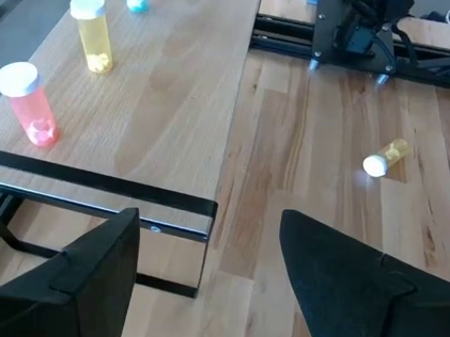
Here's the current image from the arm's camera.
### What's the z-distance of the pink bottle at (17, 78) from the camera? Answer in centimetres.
22.1 centimetres

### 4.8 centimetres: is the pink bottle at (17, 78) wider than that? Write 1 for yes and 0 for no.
0

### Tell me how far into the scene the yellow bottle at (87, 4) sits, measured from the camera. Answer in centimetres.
27.2 centimetres

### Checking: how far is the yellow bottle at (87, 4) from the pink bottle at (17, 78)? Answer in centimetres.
9.2 centimetres

